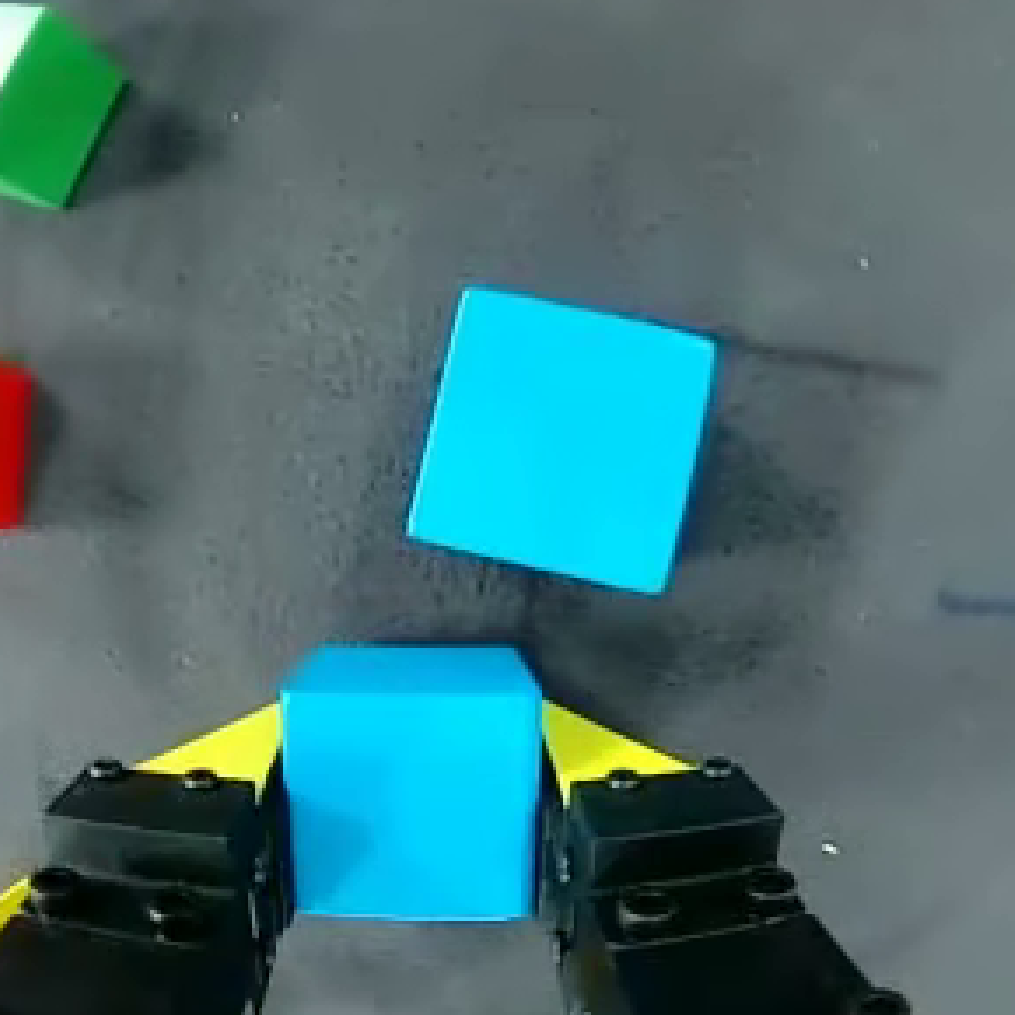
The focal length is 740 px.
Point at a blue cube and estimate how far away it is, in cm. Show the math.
Location: (568, 421)
Edges: (434, 408), (690, 468)
Span in the image = √((690 - 434)² + (468 - 408)²) = 263 px
Physical span ≈ 2.9 cm
Distance = focal length · physical span / span in the image = 740 · 2.9 / 263 = 8.2 cm
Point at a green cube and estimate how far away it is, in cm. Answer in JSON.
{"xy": [8, 99], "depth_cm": 9.9}
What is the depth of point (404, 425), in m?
0.114
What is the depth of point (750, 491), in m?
0.106
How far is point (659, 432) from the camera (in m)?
0.079
